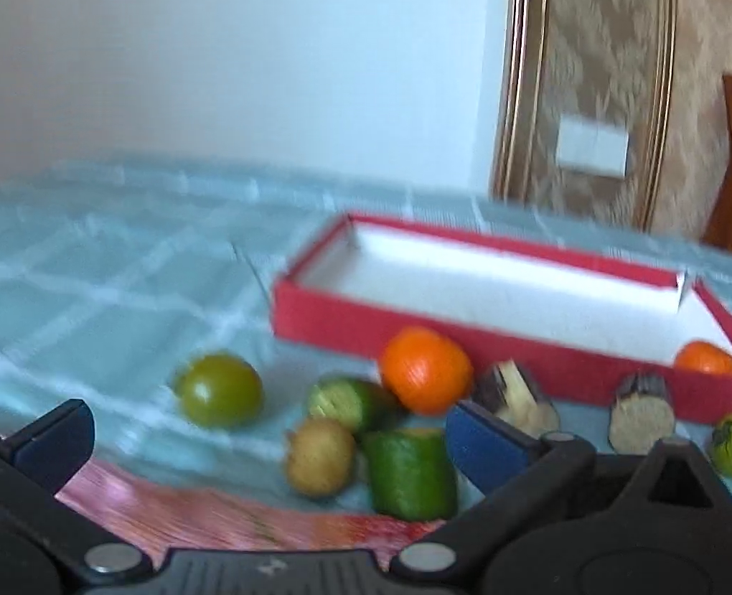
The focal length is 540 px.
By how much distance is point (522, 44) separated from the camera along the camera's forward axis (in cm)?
84.8

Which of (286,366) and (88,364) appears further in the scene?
(286,366)

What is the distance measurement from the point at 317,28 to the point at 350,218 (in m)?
0.594

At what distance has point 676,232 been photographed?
3.690 ft

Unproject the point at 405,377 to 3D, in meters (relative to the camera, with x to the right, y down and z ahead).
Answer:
(0.018, 0.035, 0.230)

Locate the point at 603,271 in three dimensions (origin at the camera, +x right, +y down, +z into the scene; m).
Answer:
(0.205, -0.020, 0.425)

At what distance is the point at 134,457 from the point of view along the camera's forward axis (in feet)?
0.615

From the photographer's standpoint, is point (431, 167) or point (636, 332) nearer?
point (636, 332)

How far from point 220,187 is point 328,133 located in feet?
1.303

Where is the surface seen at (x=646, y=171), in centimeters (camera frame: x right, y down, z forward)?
(60.3, -25.1, 99.8)

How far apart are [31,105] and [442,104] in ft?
2.572

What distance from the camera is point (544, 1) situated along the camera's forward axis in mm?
825

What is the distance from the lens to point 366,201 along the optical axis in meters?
0.637

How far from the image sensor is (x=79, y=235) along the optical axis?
0.400 m

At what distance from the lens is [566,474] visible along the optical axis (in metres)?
0.087

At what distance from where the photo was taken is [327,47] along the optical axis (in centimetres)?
88.5

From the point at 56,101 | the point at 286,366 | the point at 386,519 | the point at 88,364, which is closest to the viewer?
the point at 386,519

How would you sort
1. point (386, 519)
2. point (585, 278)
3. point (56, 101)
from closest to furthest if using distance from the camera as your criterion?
point (386, 519) → point (585, 278) → point (56, 101)

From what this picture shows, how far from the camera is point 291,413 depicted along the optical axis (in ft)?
0.775

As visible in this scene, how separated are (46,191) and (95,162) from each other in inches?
7.09

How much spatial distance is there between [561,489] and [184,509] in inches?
4.54

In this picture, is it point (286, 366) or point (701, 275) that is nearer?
point (286, 366)
